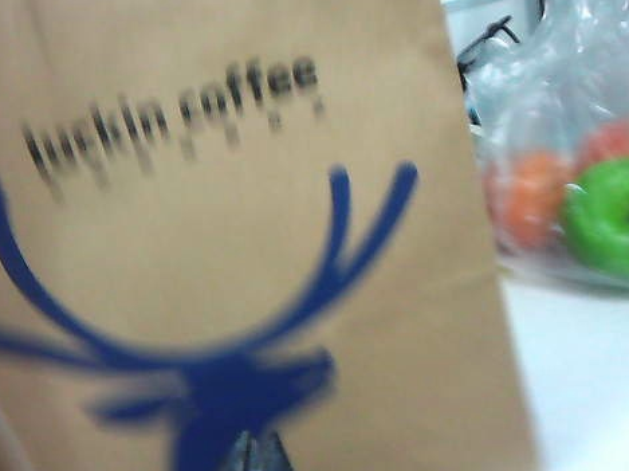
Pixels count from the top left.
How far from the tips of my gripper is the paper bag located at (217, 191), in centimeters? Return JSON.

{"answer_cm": 14}

